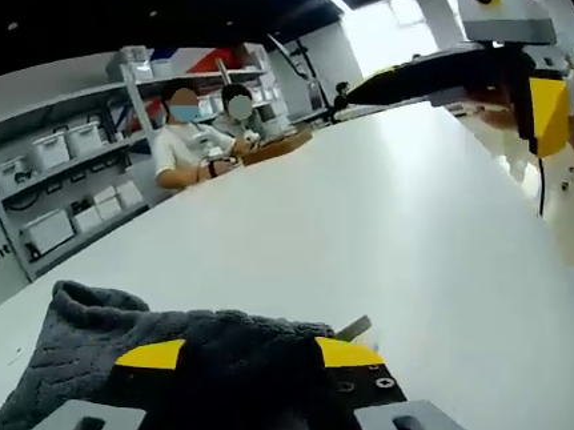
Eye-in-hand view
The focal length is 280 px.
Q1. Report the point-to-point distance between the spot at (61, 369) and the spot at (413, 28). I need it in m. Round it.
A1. About 6.4 m.

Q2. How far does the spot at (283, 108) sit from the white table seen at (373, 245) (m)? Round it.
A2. About 5.1 m.

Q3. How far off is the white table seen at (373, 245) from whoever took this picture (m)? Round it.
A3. About 0.3 m.

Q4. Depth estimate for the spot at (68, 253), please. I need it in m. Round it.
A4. About 1.9 m.

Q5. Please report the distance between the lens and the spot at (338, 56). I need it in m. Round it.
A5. About 5.4 m.

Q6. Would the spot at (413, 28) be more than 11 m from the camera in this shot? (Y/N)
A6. N.

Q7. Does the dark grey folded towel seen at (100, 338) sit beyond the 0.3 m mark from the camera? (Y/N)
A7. N.

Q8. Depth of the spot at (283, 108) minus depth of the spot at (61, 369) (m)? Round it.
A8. About 4.9 m.

